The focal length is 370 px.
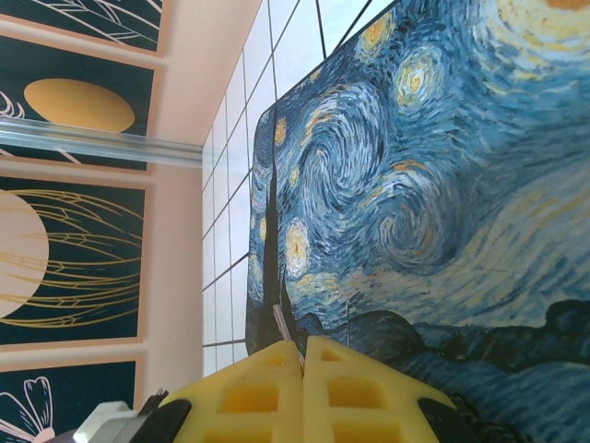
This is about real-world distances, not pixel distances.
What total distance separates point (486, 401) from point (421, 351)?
0.016 meters

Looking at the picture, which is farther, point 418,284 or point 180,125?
point 180,125

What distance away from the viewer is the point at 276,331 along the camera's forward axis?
0.486 feet

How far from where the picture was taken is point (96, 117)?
70.9cm

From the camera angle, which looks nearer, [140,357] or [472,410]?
[472,410]

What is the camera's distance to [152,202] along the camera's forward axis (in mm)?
780

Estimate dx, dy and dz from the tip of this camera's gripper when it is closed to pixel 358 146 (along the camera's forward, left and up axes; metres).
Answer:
(0.012, -0.016, 0.057)

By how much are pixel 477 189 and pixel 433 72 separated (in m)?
0.030

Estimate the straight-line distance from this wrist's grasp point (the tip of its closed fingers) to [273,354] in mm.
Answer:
15

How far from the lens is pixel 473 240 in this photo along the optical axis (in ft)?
0.232

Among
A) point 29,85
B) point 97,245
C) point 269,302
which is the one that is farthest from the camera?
point 97,245

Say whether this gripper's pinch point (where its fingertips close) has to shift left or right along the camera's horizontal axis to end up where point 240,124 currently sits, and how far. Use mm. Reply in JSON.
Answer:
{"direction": "left", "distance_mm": 79}

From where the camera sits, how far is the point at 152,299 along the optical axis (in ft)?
2.356

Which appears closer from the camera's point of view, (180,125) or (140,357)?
(140,357)

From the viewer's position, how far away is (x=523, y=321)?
0.061m

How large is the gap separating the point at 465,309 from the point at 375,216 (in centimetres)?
3.4

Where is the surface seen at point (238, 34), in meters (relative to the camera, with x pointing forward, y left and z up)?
(0.525, 0.082, 0.276)

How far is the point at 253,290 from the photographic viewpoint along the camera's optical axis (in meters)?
0.177

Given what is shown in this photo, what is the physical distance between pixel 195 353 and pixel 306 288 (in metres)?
0.659

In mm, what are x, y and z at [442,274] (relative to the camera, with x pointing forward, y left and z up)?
(77, -31, -10)

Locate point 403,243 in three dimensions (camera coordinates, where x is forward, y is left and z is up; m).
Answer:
(0.087, -0.026, -0.004)

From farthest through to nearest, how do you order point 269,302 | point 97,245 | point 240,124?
point 97,245 > point 240,124 > point 269,302

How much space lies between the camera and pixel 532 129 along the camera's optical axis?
6.2 cm

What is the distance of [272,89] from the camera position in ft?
1.311

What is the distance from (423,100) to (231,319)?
456mm

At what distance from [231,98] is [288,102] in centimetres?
44.9

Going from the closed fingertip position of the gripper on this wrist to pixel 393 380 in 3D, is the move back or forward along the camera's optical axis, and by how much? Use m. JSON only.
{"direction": "back", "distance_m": 0.024}
